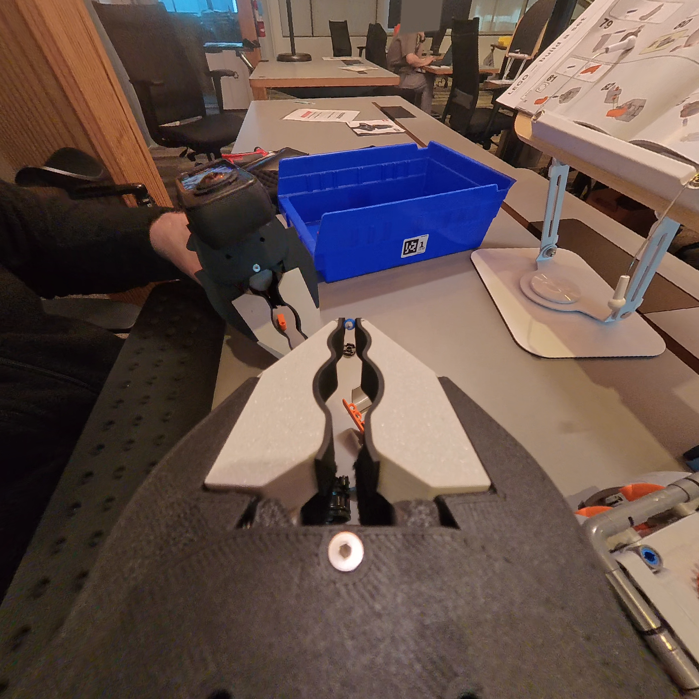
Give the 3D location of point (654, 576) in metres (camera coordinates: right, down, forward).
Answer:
(0.109, 0.081, 0.105)

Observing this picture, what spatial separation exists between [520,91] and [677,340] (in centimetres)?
36.4

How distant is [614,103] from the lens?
0.27 meters

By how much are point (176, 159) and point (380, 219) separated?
3.72 metres

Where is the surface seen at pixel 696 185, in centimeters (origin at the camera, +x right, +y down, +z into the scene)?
(23.5, -11.1, 19.9)

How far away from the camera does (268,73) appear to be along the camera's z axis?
1.59 metres

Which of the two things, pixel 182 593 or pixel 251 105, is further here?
pixel 251 105

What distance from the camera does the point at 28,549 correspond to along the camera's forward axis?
19.0cm

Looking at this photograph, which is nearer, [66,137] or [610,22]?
[610,22]

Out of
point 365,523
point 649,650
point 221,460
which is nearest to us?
point 221,460

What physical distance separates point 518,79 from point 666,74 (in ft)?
0.66

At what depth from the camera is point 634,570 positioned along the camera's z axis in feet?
0.35

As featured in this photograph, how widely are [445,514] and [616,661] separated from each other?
0.03 m

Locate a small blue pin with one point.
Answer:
[348,324]

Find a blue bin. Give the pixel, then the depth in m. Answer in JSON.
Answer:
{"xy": [393, 212], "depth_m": 0.360}

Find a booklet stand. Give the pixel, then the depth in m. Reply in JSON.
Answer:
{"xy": [567, 302], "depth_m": 0.370}

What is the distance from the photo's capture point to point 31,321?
24.9cm

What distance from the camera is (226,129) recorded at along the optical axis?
6.627ft

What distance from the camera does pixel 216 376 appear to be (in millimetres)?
305

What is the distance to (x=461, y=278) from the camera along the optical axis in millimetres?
423
